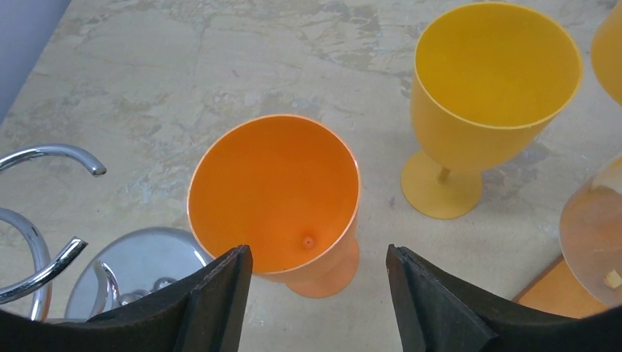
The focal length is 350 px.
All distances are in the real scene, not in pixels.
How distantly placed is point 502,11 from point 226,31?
13.59 inches

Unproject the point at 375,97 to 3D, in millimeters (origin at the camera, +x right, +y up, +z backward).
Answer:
(70, 85, -377)

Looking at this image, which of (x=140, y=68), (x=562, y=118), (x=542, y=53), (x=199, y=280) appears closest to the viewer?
(x=199, y=280)

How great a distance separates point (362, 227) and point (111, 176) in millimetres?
275

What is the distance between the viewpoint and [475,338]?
0.06 m

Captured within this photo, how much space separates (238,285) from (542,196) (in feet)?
0.98

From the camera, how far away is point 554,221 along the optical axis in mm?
297

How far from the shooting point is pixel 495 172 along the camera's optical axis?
32.3 cm

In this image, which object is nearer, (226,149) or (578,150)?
(226,149)

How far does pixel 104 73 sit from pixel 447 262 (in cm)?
45.6

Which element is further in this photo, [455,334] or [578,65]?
[578,65]

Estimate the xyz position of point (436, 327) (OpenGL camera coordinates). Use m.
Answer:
(0.031, -0.038, -0.085)

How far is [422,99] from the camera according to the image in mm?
188

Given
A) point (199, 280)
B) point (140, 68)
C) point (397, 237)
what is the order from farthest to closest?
1. point (140, 68)
2. point (397, 237)
3. point (199, 280)

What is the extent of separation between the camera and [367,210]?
326 millimetres

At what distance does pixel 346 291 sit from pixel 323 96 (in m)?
0.21

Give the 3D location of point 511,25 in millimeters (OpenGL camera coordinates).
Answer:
(114, 86, -195)

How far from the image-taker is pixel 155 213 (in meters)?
0.36

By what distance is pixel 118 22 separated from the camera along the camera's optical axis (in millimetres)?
486

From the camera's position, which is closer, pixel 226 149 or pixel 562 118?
pixel 226 149

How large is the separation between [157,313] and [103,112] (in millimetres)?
424

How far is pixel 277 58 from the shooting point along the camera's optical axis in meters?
0.42

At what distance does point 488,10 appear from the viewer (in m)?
0.19
